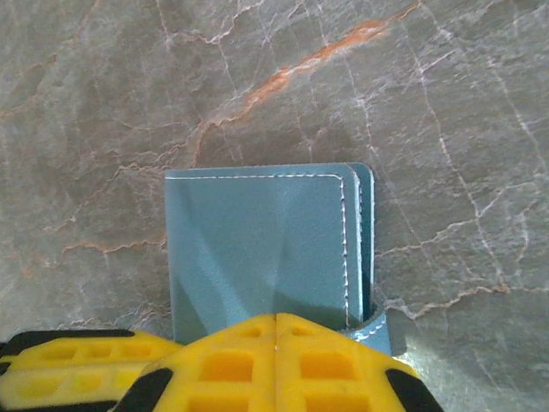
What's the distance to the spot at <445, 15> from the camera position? I'd estimate 4 inches.
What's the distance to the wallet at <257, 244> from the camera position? I'd estimate 4 inches.
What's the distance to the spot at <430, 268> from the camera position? I'd estimate 4 inches.
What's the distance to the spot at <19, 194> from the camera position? I'd estimate 8 inches.
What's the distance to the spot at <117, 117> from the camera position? I'd estimate 6 inches.
